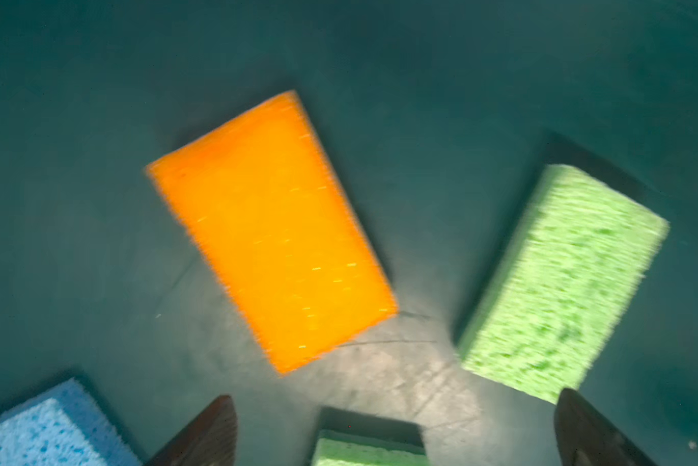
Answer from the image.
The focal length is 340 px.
Query: Shift the hand to face the orange sponge located at column 248, row 186: how much over and up or down, in mm? Format: JSON Count right and down as positive.
Result: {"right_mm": -64, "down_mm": -26}
Query: Compute the distance along the gripper's forward axis from the finger tips to the blue sponge located at column 51, row 441. Answer in mm. Format: JSON
Result: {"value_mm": 45}
Query: Horizontally speaking, is the green sponge located at column 588, row 237 right of the tool tip? Format: JSON
Result: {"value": true}
Query: In the wrist camera image, what side-to-side and up-down translation aligns the tool tip with the blue sponge located at column 51, row 441, in mm? Format: JSON Use signs: + is right and down.
Result: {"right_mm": -171, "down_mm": 86}
Query: How far forward until the jaws are level with the green sponge located at column 588, row 237, in mm? Format: JSON
Result: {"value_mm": 94}
